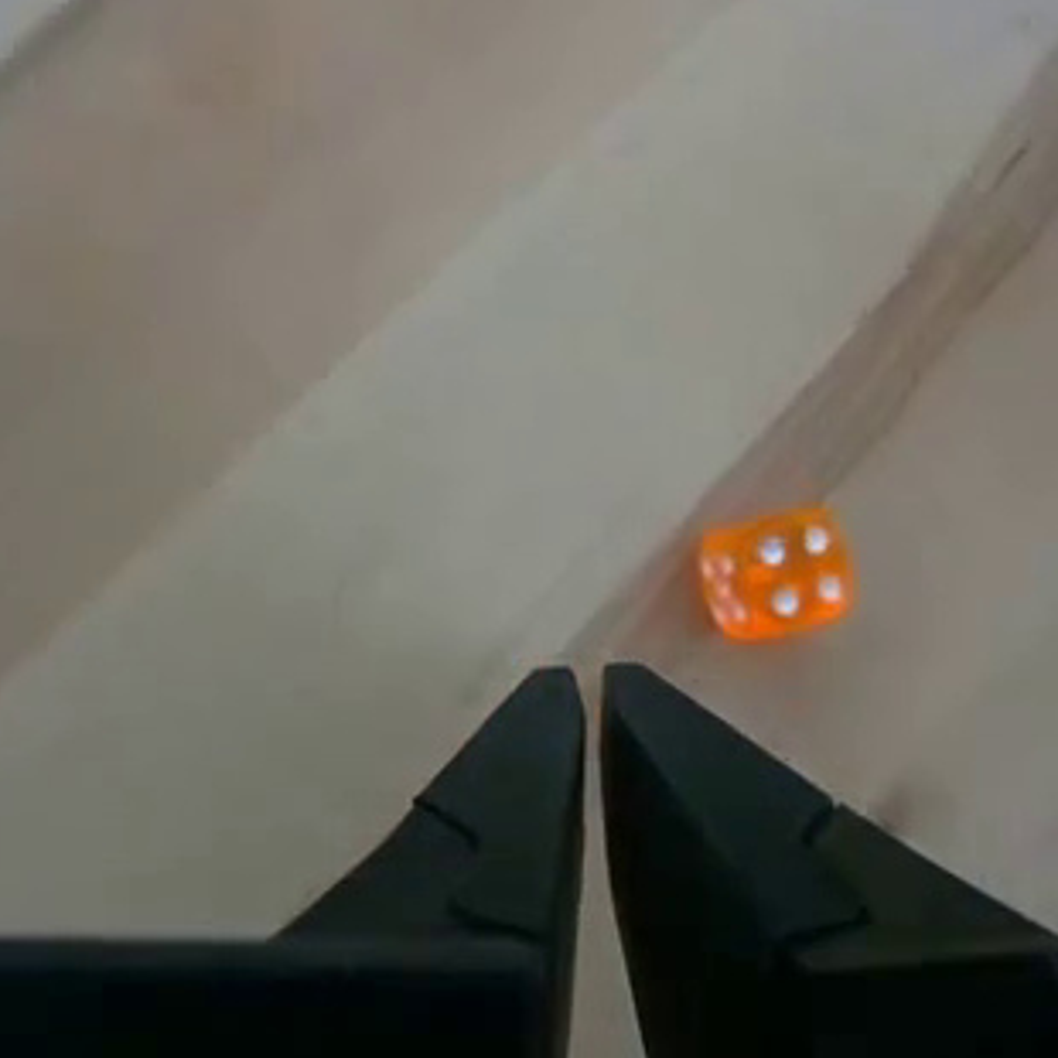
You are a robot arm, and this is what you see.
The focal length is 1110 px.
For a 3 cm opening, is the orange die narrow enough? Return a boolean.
true
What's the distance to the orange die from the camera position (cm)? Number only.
13.5
